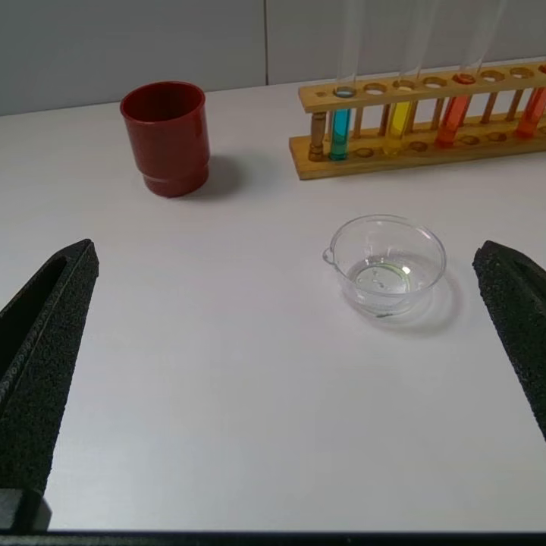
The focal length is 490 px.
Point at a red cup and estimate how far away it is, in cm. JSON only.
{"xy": [162, 108], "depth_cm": 50.8}
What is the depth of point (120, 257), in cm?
45.0
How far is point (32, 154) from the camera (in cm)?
57.3
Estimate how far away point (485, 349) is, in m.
0.365
